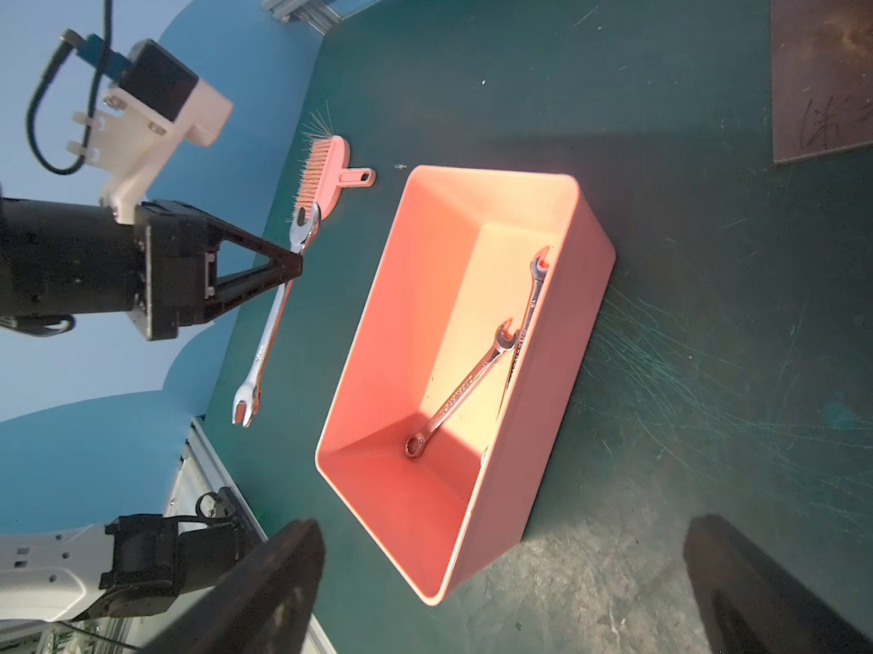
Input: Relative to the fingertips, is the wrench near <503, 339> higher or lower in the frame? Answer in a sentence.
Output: The wrench near <503, 339> is higher in the frame.
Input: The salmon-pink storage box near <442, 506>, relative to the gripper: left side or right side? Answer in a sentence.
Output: In this image, the salmon-pink storage box near <442, 506> sits on the gripper's left.
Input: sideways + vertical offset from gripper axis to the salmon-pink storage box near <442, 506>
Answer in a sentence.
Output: The sideways and vertical offset from the gripper's axis to the salmon-pink storage box near <442, 506> is 4.0 centimeters to the left and 16.2 centimeters down.
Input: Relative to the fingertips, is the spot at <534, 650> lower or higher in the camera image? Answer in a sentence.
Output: In the camera image, the spot at <534, 650> appears lower than the fingertips.
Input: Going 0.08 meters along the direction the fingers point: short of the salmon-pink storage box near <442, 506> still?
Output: Yes.
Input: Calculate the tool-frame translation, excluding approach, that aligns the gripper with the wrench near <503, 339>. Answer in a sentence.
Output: Aligning the claw with the wrench near <503, 339> in the tool frame takes 0.8 centimeters to the right and 5.9 centimeters down.
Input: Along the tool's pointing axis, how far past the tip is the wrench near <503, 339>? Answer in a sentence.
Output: Only counting the approach direction, the wrench near <503, 339> is forward of the fingertip plane by 22.0 centimeters.
